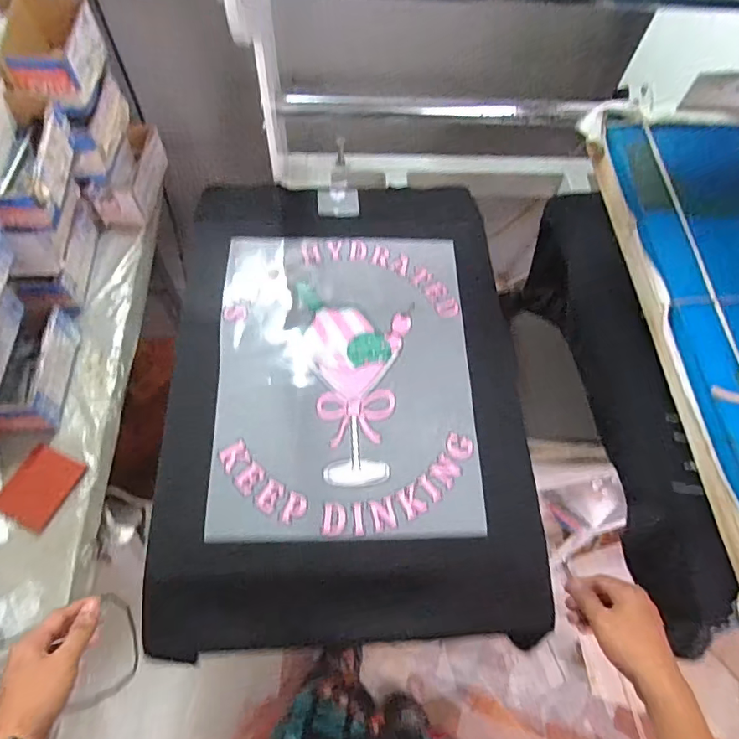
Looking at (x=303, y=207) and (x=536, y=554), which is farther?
(x=303, y=207)

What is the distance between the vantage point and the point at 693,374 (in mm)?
485

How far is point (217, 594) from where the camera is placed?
0.504 m

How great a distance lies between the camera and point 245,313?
616mm

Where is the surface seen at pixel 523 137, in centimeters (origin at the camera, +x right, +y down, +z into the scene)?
(28.1, -42.3, 90.6)

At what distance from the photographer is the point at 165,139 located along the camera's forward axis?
899mm

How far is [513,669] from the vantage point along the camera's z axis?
121.0cm

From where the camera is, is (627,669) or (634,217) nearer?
(627,669)

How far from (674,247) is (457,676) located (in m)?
1.099

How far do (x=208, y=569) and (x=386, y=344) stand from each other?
12.40 inches

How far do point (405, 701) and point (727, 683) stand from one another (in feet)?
2.641

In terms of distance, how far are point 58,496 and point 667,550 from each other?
720 millimetres

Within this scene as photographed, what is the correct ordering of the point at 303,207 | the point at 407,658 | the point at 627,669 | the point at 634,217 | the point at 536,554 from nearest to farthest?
1. the point at 627,669
2. the point at 536,554
3. the point at 634,217
4. the point at 303,207
5. the point at 407,658

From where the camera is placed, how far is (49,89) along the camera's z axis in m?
0.683

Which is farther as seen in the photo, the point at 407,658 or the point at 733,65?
the point at 407,658

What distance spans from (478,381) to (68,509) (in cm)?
53.0

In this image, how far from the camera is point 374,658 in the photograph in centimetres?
120.2

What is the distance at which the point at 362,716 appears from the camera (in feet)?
1.976

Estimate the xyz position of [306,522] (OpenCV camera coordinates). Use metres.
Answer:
(-0.065, 0.156, 0.507)

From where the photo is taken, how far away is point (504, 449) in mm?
554

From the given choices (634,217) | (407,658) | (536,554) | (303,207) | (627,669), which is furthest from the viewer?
(407,658)

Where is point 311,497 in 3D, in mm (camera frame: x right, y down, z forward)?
(-61, 134, 518)

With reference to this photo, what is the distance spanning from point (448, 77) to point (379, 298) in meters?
0.566
